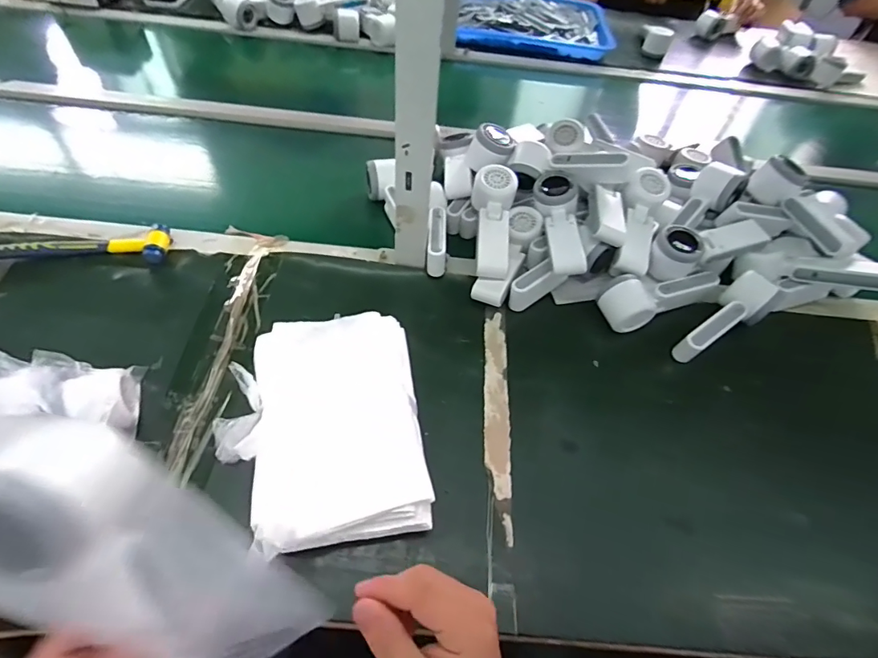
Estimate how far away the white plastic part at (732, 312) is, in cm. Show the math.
Opposite edges: (765, 277), (680, 362)
Physical size: about 14.9 cm
Size in pixels = sqrt((765 - 680)^2 + (362 - 277)^2) = 120 px
Focal length: about 470 px
Depth = focal length * physical size / size in pixels = 470 * 14.9 / 120 = 58.4 cm
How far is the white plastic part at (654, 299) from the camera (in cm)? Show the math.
Opposite edges: (602, 315), (714, 273)
Physical size: about 15.4 cm
Size in pixels = sqrt((714 - 602)^2 + (315 - 273)^2) = 120 px
Depth = focal length * physical size / size in pixels = 470 * 15.4 / 120 = 60.3 cm
